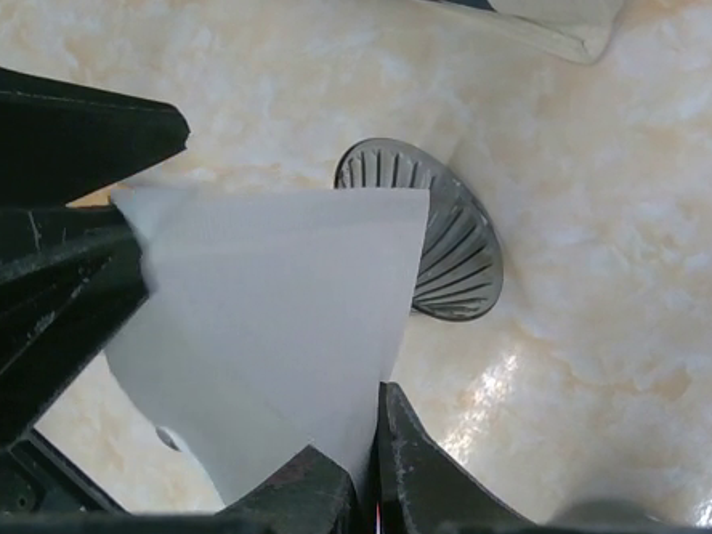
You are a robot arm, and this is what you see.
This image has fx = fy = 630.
### Could you estimate how far point x=271, y=340 is from the camera? Answer in a sentence.
Point x=271, y=340 sits 15.9 centimetres from the camera.

### Point x=242, y=63 from point x=369, y=13, distance? Answer in a sentence.
The distance separating point x=242, y=63 and point x=369, y=13 is roughly 9.4 centimetres.

### Relative to the camera, is point x=711, y=69 farther off than point x=369, y=13?
no

### Camera-to-point x=416, y=461 range? Answer in a sentence.
Seen from the camera, point x=416, y=461 lies at a depth of 9.4 centimetres.

